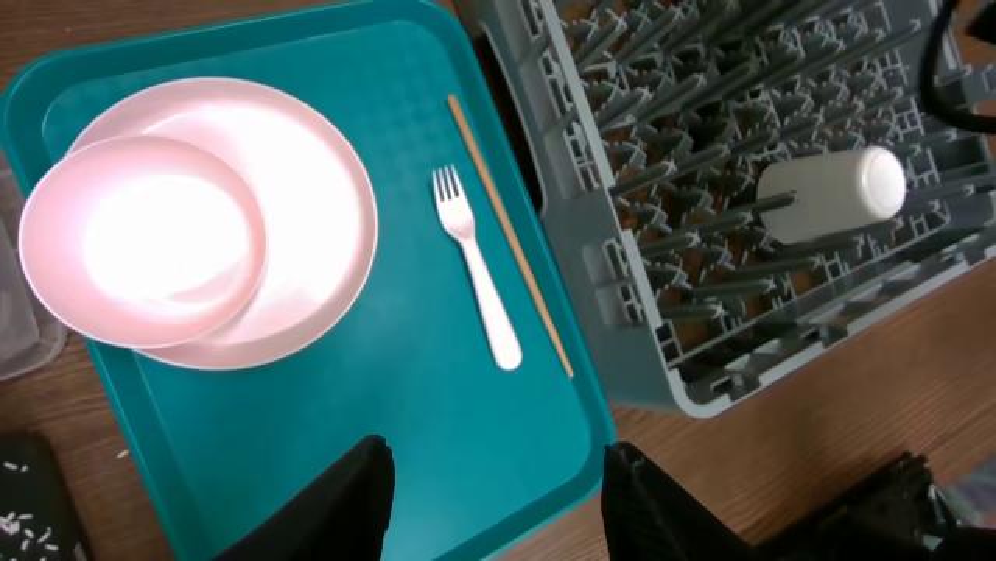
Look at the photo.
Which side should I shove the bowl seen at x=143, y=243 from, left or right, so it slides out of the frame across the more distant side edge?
left

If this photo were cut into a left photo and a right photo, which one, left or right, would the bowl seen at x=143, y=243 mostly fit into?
left

